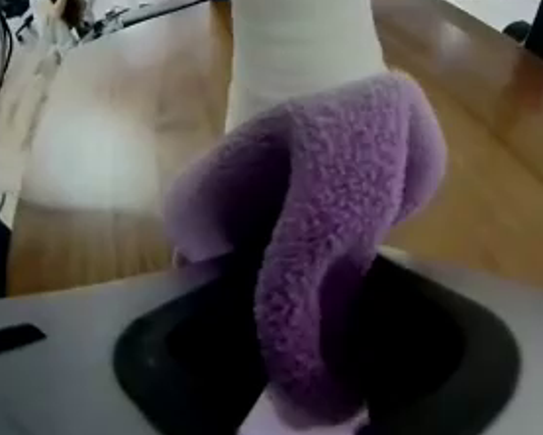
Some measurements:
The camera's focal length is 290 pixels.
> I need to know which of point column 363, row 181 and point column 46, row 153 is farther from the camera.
point column 46, row 153
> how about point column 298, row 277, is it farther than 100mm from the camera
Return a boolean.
false
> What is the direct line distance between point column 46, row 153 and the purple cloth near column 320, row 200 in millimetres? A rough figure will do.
roughly 348mm
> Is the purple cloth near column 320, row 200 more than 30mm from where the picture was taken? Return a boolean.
true
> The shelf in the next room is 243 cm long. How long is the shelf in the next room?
243 cm
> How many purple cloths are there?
There is one purple cloth.
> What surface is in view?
A brown wooden tabletop
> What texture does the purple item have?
Fuzzy, like terry cloth
